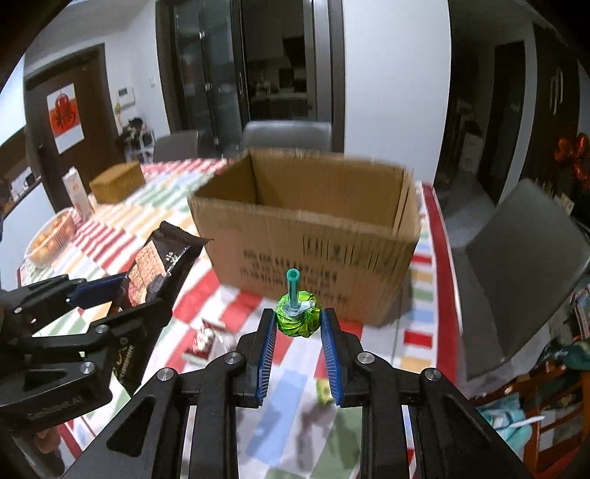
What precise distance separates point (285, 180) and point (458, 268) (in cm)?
63.9

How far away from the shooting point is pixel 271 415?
18.8 centimetres

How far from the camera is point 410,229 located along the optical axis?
18.3 centimetres

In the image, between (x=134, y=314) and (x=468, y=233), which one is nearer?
(x=134, y=314)

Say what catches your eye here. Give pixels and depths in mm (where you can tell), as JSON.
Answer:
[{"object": "open cardboard box", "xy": [313, 236], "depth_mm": 185}, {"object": "fruit bowl", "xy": [48, 240]}, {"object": "carton", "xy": [76, 192]}, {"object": "yellow-green packet", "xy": [323, 391], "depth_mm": 200}, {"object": "green-wrapped lollipop", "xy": [298, 320], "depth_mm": 106}]

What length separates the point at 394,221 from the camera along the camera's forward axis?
0.296 metres

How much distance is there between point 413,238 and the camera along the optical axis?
0.154 meters

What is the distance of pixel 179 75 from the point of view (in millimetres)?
1295

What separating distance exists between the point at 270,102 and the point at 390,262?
3.670m

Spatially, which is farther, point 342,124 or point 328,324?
point 342,124

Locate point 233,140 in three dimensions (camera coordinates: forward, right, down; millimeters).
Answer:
(1651, -536, -933)

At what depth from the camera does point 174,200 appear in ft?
1.758

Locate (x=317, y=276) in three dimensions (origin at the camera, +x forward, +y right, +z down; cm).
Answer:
(22.1, 1.8, 2.2)

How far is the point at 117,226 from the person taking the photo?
1.563 ft

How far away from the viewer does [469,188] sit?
2130 mm

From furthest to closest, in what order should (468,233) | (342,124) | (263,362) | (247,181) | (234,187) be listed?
(468,233) → (342,124) → (247,181) → (234,187) → (263,362)

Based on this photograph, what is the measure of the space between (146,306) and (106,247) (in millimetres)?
499

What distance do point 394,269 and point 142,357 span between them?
7.75 inches
